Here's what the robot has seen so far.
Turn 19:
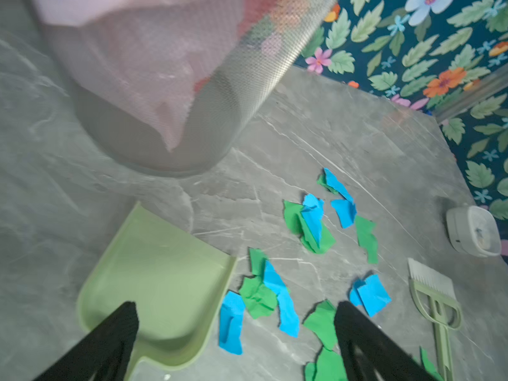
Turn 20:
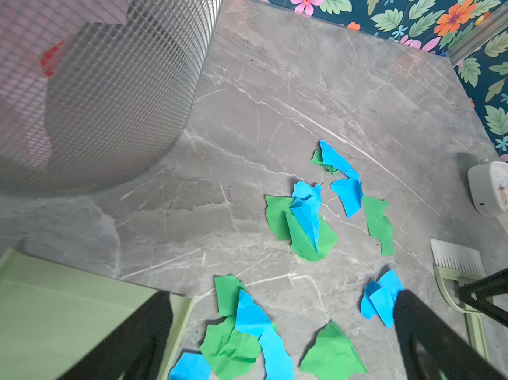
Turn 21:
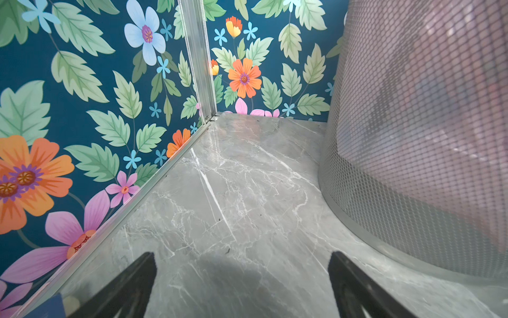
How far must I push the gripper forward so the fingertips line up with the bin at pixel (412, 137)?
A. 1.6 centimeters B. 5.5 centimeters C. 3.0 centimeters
B.

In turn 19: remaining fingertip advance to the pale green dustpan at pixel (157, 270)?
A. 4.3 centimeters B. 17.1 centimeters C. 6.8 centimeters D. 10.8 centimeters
D.

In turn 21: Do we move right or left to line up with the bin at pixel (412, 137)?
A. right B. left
A.

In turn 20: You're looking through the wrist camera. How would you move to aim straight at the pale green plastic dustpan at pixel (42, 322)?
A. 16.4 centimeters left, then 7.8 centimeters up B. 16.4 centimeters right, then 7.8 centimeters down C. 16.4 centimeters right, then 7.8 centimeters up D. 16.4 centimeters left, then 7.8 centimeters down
D.

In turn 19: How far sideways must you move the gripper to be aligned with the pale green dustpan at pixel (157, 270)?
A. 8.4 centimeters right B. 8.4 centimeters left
B.

